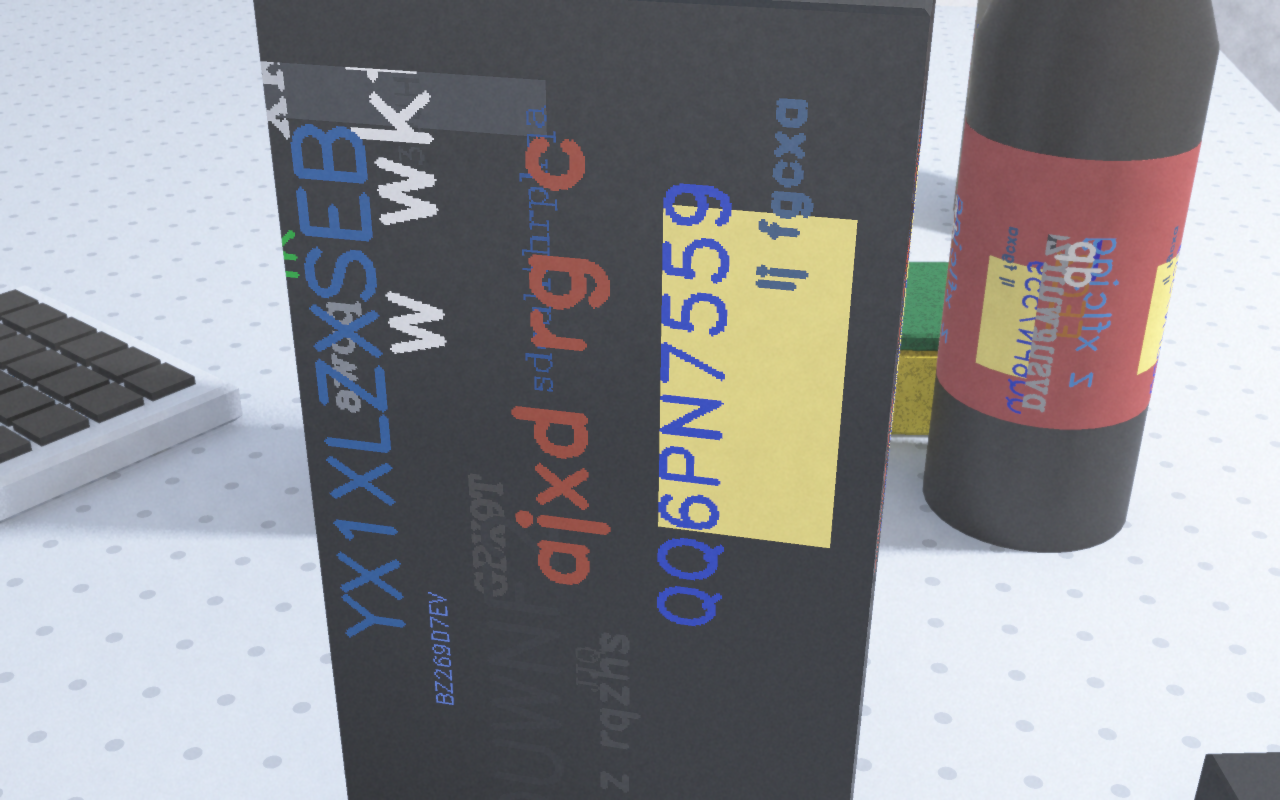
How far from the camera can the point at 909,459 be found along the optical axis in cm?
44.2

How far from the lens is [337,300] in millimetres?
208

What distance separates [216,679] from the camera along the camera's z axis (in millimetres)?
343

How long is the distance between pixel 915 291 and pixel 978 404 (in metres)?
0.091

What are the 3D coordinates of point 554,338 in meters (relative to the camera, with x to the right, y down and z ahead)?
(-0.012, -0.009, 0.202)

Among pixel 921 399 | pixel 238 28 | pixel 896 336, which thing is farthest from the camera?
pixel 238 28

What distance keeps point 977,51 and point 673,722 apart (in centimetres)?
20.9

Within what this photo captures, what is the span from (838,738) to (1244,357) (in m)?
0.350

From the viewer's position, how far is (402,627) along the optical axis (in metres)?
0.234

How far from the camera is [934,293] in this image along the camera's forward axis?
1.531 feet

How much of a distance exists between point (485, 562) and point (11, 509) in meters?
0.239

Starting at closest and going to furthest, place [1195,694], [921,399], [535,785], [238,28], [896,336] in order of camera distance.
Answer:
[896,336], [535,785], [1195,694], [921,399], [238,28]

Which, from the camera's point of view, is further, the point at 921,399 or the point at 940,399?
the point at 921,399

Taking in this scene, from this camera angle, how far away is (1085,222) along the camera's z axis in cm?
35.0

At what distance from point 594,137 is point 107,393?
0.303 m

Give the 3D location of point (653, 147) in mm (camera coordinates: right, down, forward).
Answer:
(2, -34, 186)

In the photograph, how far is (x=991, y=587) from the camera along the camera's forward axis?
0.380 metres

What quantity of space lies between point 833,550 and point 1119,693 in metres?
0.167

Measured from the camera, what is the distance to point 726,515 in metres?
0.210

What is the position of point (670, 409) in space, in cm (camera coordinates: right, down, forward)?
(0.4, 0.1, 20.4)

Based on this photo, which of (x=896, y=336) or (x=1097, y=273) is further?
(x=1097, y=273)

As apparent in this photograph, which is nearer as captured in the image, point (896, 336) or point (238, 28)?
point (896, 336)

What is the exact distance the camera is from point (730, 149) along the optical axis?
184mm
